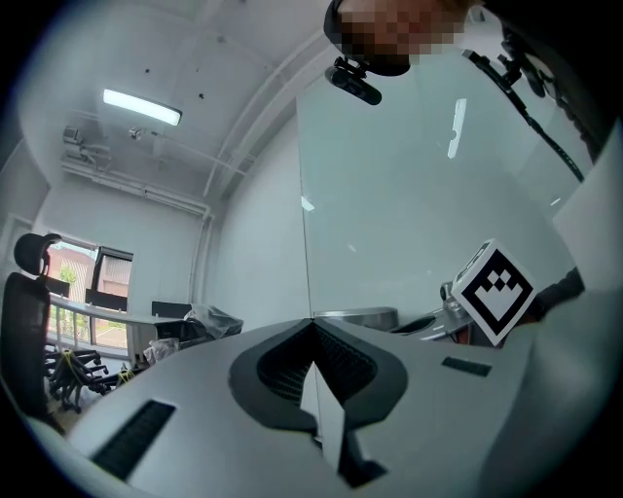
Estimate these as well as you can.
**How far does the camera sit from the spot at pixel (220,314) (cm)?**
Roughly 96.5 centimeters.

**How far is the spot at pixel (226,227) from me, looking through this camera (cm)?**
Roughly 271.8 centimeters.

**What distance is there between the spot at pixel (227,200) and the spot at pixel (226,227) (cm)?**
Roughly 99.1 centimeters.

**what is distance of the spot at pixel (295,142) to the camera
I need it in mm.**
Roughly 1525 millimeters.

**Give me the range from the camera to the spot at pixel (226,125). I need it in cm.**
Roughly 184.0 centimeters.

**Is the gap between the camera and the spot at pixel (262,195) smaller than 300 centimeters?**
Yes.

